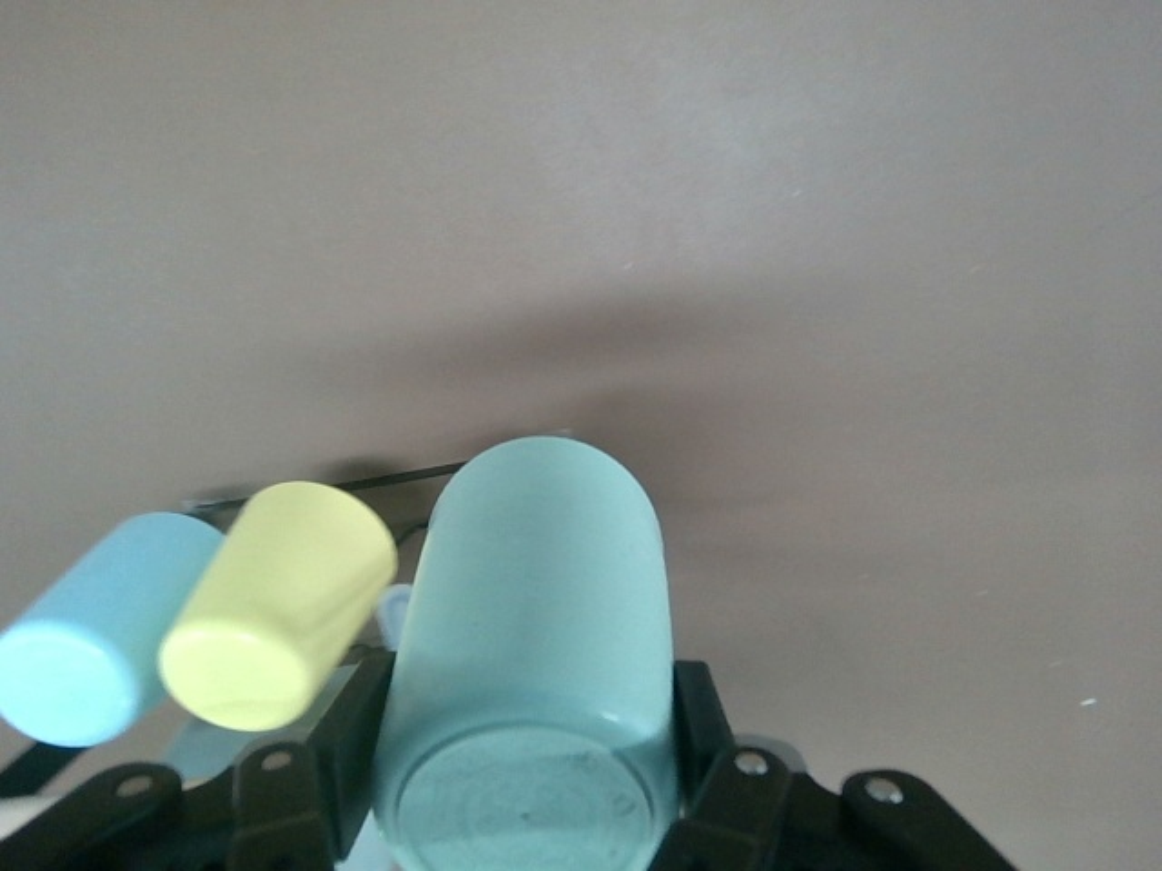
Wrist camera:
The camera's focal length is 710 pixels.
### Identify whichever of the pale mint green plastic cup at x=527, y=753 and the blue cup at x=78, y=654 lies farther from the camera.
The blue cup.

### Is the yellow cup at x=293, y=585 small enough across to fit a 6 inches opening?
Yes.

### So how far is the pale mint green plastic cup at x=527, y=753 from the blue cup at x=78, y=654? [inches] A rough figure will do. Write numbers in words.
Nine inches.

